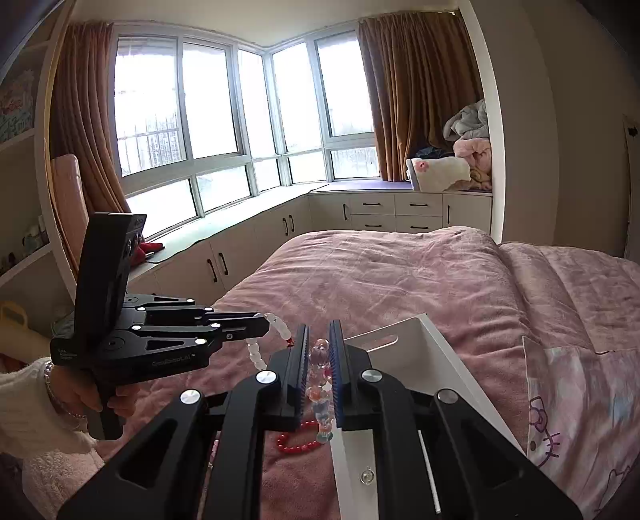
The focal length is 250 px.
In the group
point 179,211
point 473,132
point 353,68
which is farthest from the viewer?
point 353,68

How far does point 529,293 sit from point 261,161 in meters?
2.478

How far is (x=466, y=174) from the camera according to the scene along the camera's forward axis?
137.2cm

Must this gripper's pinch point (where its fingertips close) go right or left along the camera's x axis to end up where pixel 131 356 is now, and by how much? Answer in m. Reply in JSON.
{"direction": "left", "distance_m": 0.108}

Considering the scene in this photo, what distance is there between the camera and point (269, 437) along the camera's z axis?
31.7 centimetres

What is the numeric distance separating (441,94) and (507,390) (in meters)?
2.229

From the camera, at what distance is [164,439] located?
1.79 inches

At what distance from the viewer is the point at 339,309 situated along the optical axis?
57.9 centimetres

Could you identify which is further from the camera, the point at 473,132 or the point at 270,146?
the point at 270,146

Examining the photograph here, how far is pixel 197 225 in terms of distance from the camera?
4.982 feet

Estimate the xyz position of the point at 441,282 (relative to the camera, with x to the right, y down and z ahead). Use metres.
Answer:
(0.306, 0.041, 0.566)

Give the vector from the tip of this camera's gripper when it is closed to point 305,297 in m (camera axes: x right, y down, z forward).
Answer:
(-0.040, 0.046, 0.524)

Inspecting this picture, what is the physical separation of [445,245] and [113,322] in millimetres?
794

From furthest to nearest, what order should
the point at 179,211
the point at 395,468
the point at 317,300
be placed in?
the point at 179,211 → the point at 317,300 → the point at 395,468

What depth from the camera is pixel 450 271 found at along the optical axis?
1.910ft

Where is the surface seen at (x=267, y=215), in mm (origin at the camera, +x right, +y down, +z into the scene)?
(-340, -332, 1562)

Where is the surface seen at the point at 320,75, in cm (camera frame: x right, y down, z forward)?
(0.7, -194.5, 195.5)

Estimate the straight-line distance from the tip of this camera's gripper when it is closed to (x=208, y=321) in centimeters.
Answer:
11.1

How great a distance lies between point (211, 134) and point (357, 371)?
2.266 metres

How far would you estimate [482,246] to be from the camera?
24.93 inches

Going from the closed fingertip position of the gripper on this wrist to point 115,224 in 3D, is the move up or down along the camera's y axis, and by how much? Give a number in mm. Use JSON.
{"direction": "up", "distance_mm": 60}

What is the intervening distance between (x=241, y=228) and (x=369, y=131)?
5.279 ft

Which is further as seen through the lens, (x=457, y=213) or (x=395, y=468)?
(x=457, y=213)

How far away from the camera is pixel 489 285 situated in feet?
1.519

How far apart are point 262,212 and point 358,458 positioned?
4.772 feet

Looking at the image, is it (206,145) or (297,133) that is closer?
(206,145)

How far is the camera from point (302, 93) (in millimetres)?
2160
